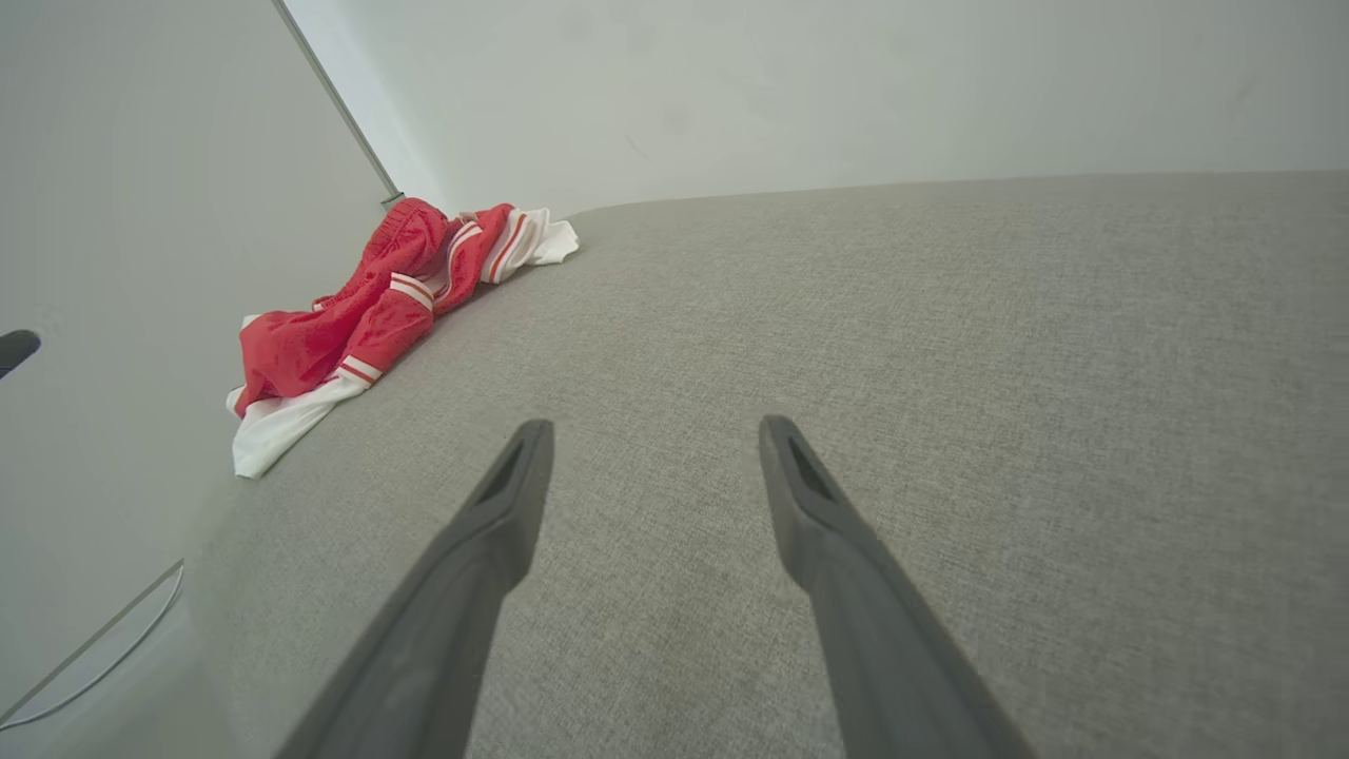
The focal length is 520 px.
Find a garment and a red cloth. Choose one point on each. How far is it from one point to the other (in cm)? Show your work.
Garment: pixel (320, 351), depth ≈ 40.4 cm
Red cloth: pixel (367, 323), depth ≈ 38.3 cm
Offset in the image plane ≈ 5.3 cm
Depth offset = 40.4 − 38.3 = 2.1 cm
Straight-line distance = √(offset in the image plane² + depth offset²) = √(5.3² + 2.1²) = 5.7 cm
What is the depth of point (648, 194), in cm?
72.3
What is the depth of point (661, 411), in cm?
22.8
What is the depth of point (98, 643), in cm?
74.9
